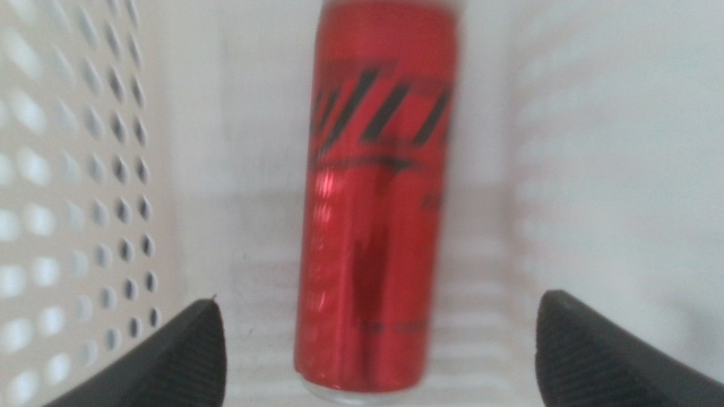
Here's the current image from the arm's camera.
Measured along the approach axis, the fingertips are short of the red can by 6.8 centimetres.
